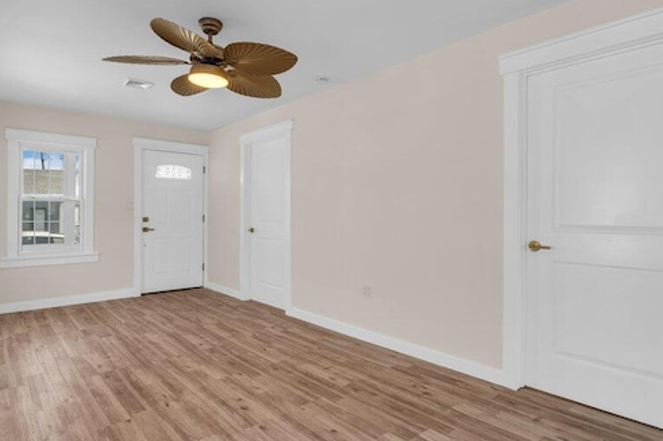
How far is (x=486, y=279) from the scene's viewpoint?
2.89 meters

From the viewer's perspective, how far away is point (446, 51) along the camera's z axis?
3124 millimetres

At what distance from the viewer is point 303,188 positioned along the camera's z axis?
4.49 metres

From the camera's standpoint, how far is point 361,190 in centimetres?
383

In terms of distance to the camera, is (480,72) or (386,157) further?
(386,157)

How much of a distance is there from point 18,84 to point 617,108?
17.1ft

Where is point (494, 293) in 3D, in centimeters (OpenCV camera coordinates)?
(115, 51, 285)

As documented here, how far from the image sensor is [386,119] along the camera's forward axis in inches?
141

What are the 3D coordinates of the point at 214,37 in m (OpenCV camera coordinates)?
(-0.87, -1.37, 2.92)

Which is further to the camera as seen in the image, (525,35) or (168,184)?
(168,184)

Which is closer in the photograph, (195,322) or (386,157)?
(386,157)

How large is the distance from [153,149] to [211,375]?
3.97 m

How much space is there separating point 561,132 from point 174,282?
5405mm

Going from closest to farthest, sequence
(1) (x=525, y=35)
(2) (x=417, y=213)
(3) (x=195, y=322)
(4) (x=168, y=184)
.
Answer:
(1) (x=525, y=35) → (2) (x=417, y=213) → (3) (x=195, y=322) → (4) (x=168, y=184)

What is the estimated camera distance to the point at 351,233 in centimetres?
393

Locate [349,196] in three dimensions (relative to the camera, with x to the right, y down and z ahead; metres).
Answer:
(0.17, -0.24, 3.95)

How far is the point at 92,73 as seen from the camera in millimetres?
3664

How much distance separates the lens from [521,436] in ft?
7.19

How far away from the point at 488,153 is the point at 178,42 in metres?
2.16

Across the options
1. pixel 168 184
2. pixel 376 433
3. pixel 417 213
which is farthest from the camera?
pixel 168 184

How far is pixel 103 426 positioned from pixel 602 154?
131 inches

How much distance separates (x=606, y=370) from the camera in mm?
2453

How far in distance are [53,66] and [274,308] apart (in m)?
3.40
